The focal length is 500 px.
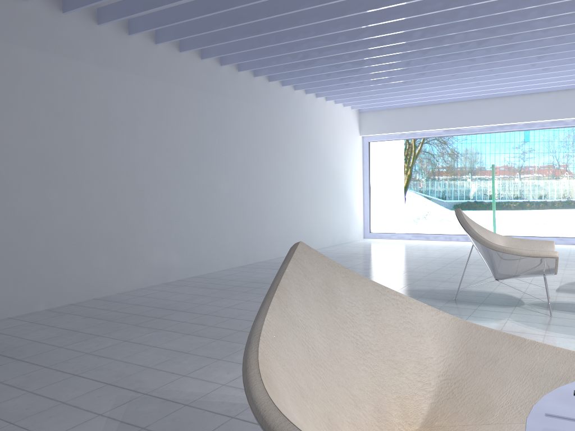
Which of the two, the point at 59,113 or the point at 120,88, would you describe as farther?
the point at 120,88

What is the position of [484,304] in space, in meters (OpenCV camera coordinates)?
(1.56, 0.70, 3.93)

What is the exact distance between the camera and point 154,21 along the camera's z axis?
459cm

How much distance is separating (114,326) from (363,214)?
6.90m

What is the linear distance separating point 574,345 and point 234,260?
410 cm

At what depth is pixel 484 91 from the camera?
8.06 metres

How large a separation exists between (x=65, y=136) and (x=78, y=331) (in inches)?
68.6

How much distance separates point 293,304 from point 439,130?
8.29m

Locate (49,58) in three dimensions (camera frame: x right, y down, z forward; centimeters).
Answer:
(-195, -129, 408)

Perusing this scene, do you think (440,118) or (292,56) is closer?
(292,56)

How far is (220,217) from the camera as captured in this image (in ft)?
19.6

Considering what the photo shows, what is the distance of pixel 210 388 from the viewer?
7.62 ft

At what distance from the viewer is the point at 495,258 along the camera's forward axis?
3653 mm

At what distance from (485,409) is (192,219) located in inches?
180

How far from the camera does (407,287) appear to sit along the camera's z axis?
186 inches

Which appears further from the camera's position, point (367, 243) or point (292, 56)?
point (367, 243)

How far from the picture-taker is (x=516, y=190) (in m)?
9.85

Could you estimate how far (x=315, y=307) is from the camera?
1387mm

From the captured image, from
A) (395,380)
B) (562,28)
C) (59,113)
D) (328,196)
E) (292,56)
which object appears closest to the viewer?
(395,380)

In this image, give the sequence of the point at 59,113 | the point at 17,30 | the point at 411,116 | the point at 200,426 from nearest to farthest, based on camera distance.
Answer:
the point at 200,426 → the point at 17,30 → the point at 59,113 → the point at 411,116

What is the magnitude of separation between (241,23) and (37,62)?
175cm

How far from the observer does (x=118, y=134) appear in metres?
4.69

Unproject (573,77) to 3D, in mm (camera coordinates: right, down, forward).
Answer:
(4076, -1976, 7109)
